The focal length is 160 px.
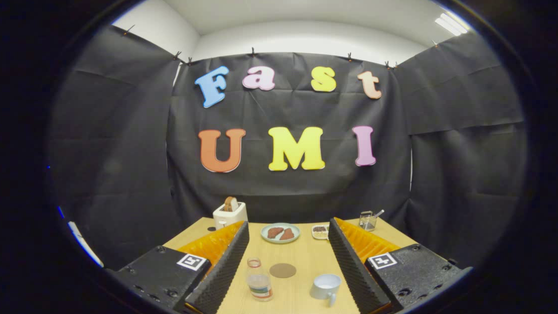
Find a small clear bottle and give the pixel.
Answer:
[259,280]

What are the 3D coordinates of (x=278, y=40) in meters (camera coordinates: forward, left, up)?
(1.106, 0.026, 1.177)

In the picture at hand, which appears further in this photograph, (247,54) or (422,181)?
(247,54)

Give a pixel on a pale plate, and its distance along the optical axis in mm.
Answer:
(280, 233), 682 mm

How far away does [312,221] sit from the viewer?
941 millimetres

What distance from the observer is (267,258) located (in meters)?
0.50

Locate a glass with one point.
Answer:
(367, 220)

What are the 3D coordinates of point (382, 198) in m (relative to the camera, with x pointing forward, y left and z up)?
(0.955, -0.718, -0.336)

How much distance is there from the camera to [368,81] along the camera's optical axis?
102.1 centimetres

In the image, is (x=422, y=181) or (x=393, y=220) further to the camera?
(x=393, y=220)

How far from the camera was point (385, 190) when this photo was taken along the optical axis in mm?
959

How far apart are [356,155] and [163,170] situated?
127.6 cm

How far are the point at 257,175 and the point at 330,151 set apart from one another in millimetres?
475

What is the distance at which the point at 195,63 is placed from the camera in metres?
1.05

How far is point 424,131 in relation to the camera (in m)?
0.82

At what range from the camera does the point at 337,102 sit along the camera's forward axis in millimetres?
1016

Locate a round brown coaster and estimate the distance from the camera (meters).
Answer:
(282, 270), 0.425 meters

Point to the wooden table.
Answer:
(303, 303)

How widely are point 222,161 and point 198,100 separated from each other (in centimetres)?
54.8

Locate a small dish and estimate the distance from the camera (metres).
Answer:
(319, 231), 0.703 metres

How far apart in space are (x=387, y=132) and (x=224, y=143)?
1.13 metres

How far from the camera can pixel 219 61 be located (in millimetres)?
1050
